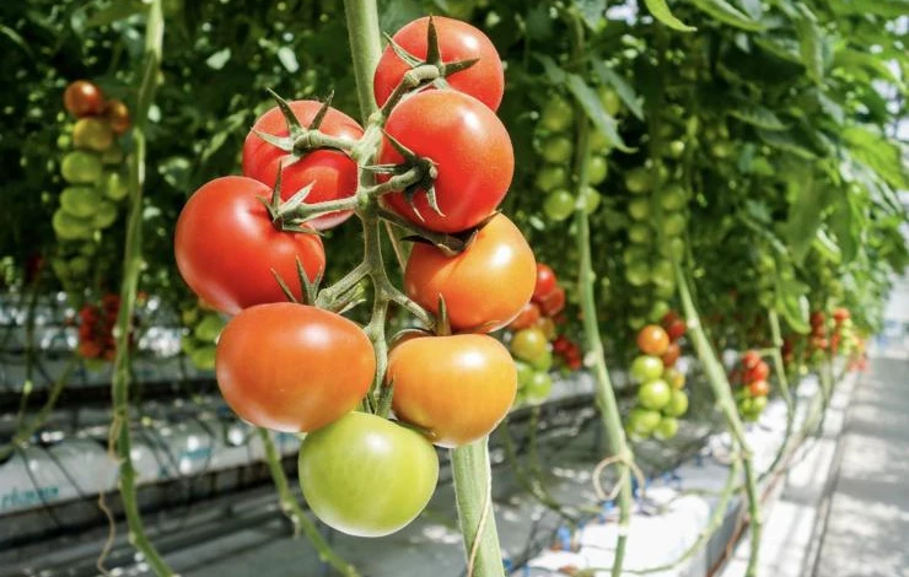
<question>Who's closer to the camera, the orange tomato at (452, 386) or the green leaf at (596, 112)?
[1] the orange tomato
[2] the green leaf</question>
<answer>1</answer>
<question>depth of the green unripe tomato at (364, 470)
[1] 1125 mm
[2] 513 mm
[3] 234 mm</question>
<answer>2</answer>
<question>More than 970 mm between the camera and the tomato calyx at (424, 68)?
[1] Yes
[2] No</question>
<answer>2</answer>
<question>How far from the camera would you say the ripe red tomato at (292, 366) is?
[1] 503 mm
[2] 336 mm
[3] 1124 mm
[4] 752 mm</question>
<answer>1</answer>
